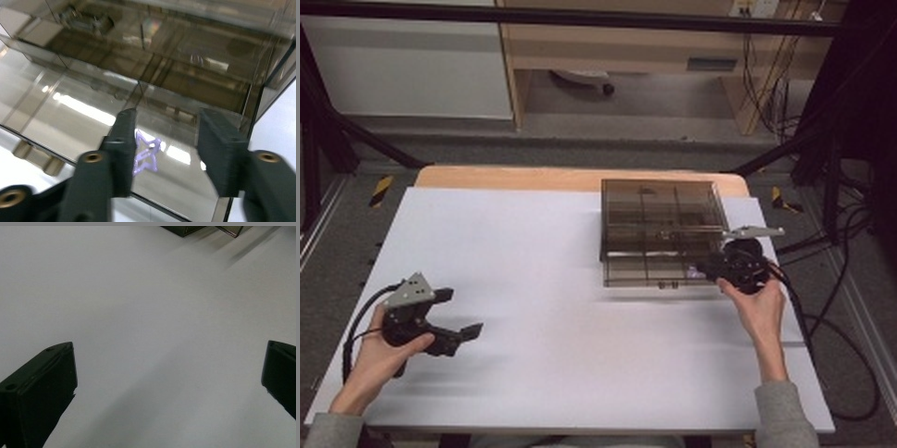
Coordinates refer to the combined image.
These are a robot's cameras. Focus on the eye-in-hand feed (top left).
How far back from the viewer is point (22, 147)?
0.410 feet

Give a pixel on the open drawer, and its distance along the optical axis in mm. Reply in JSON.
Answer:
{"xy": [92, 115], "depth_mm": 188}

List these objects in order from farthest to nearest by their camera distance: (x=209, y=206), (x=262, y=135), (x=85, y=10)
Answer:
(x=262, y=135)
(x=209, y=206)
(x=85, y=10)

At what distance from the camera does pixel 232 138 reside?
0.226 feet

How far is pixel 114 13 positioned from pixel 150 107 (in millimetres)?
93

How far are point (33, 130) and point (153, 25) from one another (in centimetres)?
14.8

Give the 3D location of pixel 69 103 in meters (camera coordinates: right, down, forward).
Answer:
(-0.076, -0.007, 0.197)

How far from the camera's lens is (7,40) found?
18.9cm

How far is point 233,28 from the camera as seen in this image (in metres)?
0.087

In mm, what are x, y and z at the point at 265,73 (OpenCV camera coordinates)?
(58, -19, 99)

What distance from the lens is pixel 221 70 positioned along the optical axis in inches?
4.35

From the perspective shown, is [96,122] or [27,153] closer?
[27,153]

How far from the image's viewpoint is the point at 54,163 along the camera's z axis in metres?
0.119

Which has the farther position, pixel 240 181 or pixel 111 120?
pixel 111 120

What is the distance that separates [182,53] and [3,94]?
0.645 feet

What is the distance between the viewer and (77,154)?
170 mm

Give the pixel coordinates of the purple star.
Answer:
[146, 154]

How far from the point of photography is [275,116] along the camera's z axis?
0.176 m

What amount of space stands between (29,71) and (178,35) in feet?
0.625
